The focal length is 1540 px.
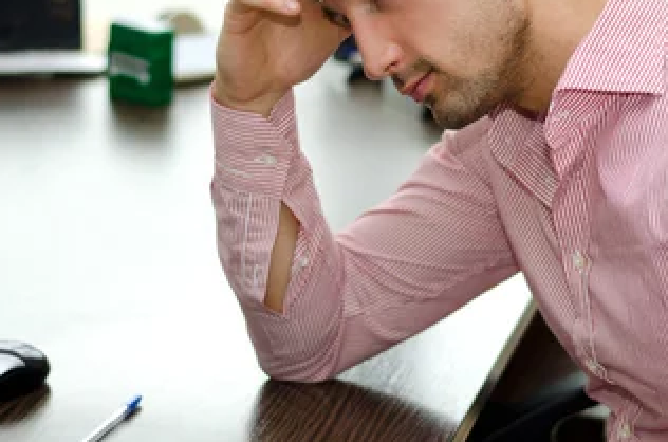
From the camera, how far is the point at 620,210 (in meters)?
1.20

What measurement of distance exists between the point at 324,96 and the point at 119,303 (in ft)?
2.46

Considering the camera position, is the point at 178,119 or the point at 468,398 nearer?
the point at 468,398

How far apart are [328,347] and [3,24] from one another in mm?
1038

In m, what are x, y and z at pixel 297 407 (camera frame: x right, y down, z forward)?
(-0.03, 0.16, 1.35)

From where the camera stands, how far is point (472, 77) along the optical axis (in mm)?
1279

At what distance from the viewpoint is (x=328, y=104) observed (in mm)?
2173

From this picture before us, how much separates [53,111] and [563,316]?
3.25 ft

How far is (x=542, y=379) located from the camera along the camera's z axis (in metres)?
1.81

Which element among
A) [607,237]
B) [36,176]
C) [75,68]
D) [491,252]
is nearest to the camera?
[607,237]

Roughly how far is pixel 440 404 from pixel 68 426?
1.05ft

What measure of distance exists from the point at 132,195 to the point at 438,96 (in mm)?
610

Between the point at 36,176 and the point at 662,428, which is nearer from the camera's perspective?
the point at 662,428

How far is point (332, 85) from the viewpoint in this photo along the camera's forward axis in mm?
2262

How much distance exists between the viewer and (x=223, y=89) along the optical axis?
4.71 feet

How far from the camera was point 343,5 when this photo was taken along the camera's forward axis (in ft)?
4.23

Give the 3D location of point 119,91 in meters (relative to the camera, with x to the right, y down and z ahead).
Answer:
(-0.30, -0.18, 2.15)

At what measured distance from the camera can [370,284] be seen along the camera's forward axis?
4.76ft

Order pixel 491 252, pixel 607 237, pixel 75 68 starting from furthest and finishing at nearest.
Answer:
pixel 75 68
pixel 491 252
pixel 607 237

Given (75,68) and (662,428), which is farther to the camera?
(75,68)

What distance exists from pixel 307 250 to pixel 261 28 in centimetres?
21

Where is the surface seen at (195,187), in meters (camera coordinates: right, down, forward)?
(-0.16, -0.04, 1.84)

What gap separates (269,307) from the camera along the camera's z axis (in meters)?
1.38
